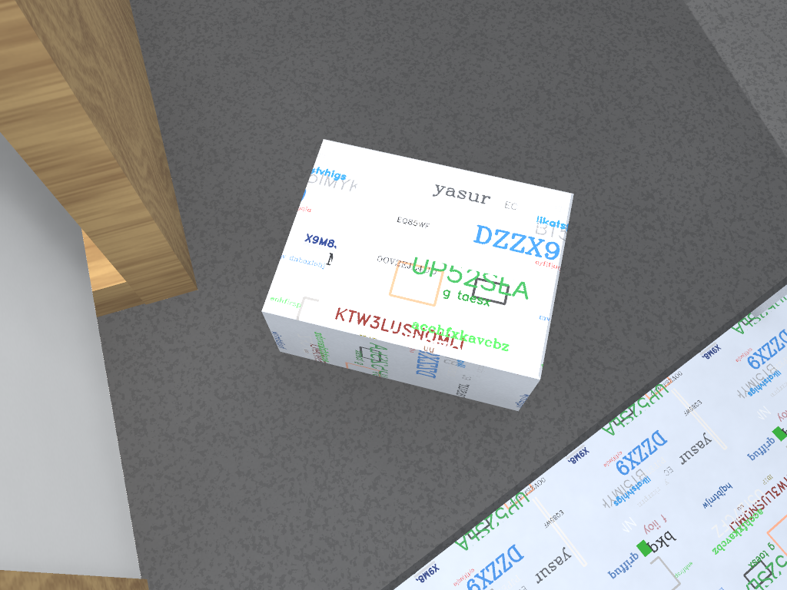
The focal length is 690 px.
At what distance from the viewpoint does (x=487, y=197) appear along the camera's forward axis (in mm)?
200

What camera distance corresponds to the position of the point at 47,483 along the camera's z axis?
0.455 feet

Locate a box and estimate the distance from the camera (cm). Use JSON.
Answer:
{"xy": [421, 274], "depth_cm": 19.0}

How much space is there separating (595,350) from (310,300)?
0.093 metres

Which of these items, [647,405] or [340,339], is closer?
[340,339]

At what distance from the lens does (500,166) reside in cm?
24.6

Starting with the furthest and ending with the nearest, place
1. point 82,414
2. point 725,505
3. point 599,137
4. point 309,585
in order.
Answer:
point 725,505 > point 599,137 > point 309,585 > point 82,414

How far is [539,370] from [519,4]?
0.166 m

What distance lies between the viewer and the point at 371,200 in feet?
0.653

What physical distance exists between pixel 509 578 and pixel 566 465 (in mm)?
191

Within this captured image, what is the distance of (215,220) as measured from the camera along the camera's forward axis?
23.6 cm

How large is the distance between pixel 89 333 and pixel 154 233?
34 millimetres

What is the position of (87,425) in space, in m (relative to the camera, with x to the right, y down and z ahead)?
(-0.075, 0.032, 0.171)

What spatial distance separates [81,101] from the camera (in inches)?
5.60

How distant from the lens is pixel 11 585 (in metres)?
0.111

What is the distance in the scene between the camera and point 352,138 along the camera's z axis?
0.820ft

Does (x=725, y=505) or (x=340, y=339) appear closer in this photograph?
(x=340, y=339)

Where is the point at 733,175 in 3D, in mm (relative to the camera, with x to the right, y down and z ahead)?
(120, -42, 244)
